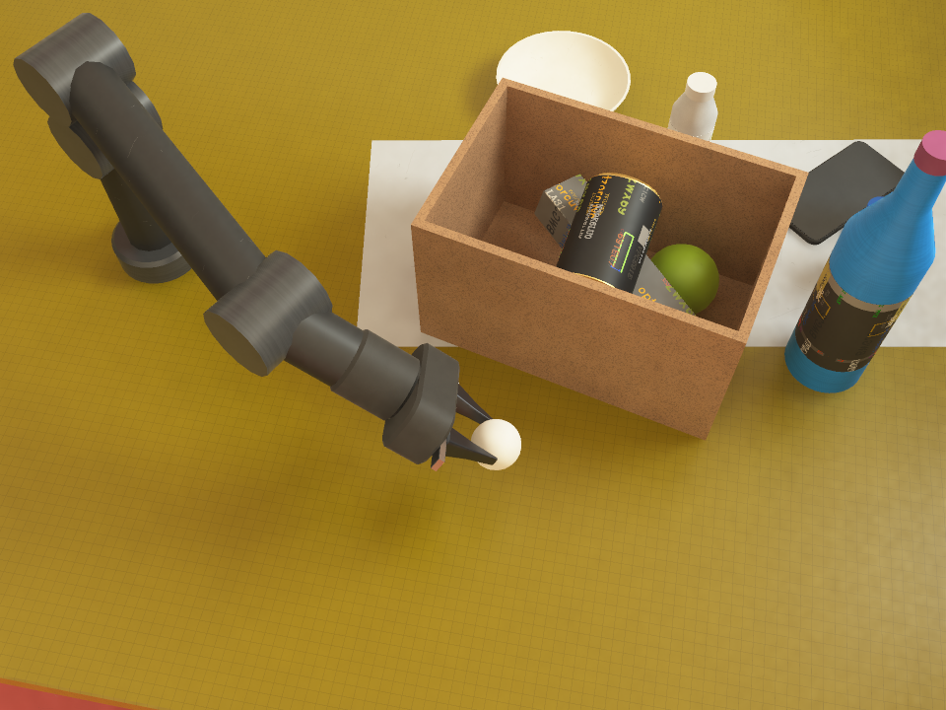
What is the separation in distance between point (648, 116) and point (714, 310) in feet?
0.920

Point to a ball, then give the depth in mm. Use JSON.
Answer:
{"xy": [498, 442], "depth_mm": 812}

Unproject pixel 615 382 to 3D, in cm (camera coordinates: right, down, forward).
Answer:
(13.3, 2.5, 92.4)

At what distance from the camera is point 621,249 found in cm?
88.0

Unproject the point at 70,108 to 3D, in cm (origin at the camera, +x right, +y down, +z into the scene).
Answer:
(-33.8, -20.6, 83.2)

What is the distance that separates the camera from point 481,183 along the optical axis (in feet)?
3.241

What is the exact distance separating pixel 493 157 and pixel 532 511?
0.354 meters

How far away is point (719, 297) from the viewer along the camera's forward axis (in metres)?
1.023

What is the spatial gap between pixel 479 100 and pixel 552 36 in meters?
0.117

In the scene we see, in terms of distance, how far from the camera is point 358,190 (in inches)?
43.58

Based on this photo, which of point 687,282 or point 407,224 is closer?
point 687,282

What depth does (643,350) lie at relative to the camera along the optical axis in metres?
0.864

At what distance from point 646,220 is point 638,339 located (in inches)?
4.63

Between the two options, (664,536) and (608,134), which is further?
(608,134)

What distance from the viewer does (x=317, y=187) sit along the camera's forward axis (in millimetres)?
1110

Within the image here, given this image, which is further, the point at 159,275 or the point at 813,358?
the point at 159,275

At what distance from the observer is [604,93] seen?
46.16 inches

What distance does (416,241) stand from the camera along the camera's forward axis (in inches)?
34.59

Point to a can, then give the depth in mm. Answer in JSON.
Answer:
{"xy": [611, 230], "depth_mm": 882}
